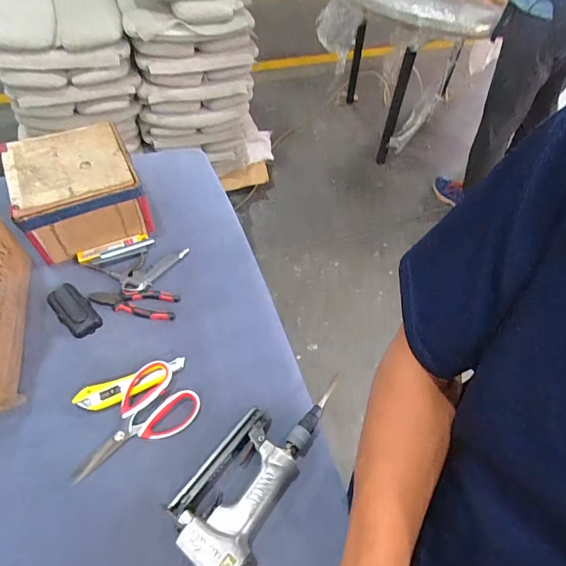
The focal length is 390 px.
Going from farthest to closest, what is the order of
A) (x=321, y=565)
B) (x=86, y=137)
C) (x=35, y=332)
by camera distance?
1. (x=86, y=137)
2. (x=35, y=332)
3. (x=321, y=565)

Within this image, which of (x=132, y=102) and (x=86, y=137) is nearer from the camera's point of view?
(x=86, y=137)

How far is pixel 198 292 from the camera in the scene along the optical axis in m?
0.725

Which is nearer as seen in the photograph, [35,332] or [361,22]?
[35,332]

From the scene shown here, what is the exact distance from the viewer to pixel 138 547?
495 mm

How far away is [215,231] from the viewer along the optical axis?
2.682 feet

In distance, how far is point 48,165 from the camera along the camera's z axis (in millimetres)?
713

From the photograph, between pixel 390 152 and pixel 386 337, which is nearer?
pixel 386 337

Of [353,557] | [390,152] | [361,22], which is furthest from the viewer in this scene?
[390,152]

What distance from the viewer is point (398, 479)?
315 mm

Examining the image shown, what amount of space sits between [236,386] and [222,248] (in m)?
0.290

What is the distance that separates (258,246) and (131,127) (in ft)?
2.339

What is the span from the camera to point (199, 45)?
4.505ft

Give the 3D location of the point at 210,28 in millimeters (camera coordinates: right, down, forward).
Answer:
(-242, -850, 1310)

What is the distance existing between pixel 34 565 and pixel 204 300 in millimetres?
430

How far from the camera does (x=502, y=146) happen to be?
1.568m

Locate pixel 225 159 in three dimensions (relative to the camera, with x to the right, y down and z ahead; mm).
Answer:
(-264, -562, 1783)

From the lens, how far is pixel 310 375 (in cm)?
142.8

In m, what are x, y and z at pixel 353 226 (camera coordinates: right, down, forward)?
(0.331, -0.264, 1.860)

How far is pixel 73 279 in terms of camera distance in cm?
70.7

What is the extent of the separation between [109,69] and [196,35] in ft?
1.088

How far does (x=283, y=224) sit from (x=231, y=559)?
5.057 feet

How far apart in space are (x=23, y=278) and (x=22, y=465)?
0.297 m
